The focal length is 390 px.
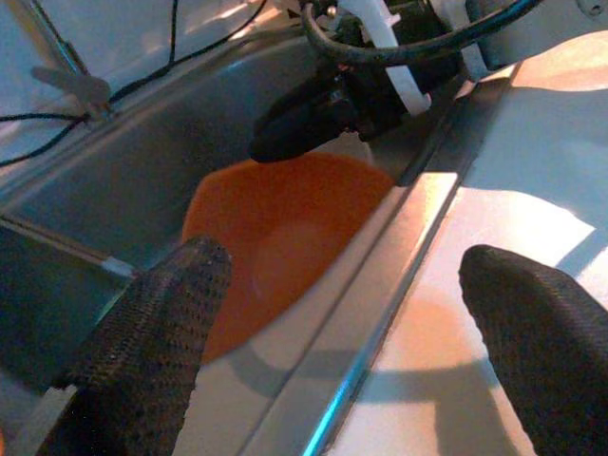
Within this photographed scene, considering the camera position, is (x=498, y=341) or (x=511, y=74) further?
(x=511, y=74)

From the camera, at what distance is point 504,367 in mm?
80

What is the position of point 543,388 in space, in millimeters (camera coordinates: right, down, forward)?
(42, 28, 67)

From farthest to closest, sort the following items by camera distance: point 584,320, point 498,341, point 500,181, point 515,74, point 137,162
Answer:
point 137,162, point 515,74, point 500,181, point 498,341, point 584,320

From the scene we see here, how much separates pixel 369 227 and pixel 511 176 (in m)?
0.066

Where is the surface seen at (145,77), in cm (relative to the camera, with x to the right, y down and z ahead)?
(-22.6, -21.2, 53.0)

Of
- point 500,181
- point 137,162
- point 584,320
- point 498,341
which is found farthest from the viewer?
point 137,162

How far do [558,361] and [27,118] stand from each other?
1.726 feet

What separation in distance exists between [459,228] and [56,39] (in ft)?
1.545

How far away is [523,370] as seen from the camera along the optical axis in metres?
0.073

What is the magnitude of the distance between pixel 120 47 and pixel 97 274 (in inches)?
12.46

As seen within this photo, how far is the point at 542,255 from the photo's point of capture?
134mm

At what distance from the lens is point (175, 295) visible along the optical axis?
7.2 centimetres

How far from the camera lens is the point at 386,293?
140mm

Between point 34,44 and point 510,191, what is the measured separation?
0.504 m

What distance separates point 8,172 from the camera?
0.411 metres

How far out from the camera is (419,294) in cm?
13.6

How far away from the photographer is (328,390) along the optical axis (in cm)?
12.0

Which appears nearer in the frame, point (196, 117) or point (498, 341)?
point (498, 341)

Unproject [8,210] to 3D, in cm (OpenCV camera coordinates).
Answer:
(-27.9, -1.8, 35.3)

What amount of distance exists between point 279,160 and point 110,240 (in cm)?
26.6

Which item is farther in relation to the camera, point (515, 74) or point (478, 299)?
point (515, 74)

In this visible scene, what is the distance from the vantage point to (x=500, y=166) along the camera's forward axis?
0.567ft
